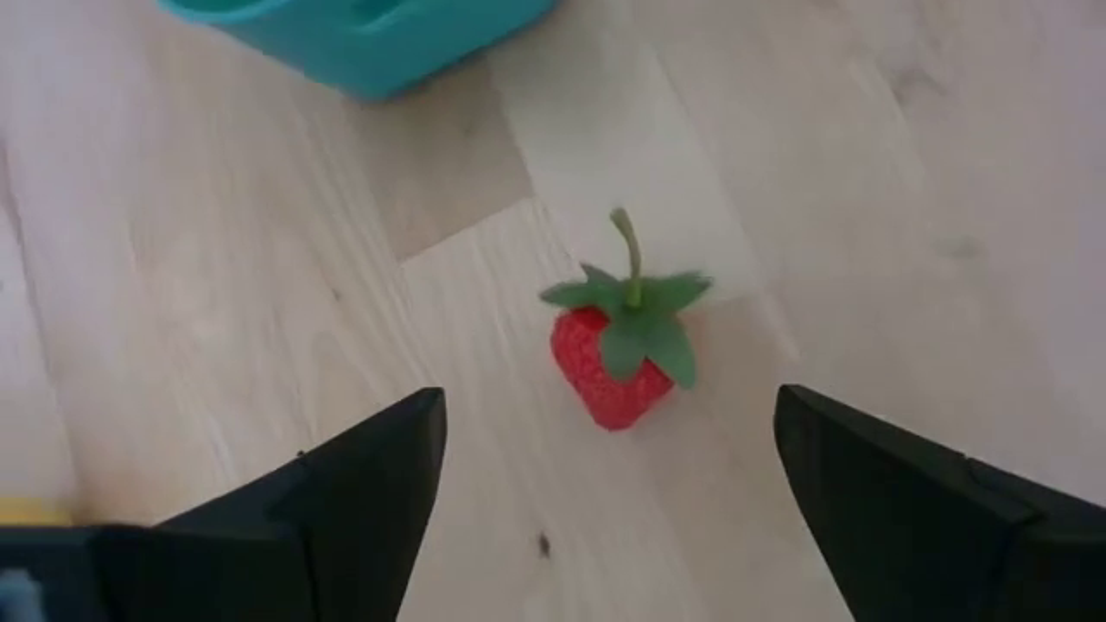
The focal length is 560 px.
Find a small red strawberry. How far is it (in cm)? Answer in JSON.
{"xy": [624, 355], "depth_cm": 12.1}
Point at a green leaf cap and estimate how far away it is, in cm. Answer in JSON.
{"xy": [640, 301], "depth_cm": 12.8}
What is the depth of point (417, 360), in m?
0.167
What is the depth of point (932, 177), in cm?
13.8
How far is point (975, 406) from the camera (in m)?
0.132
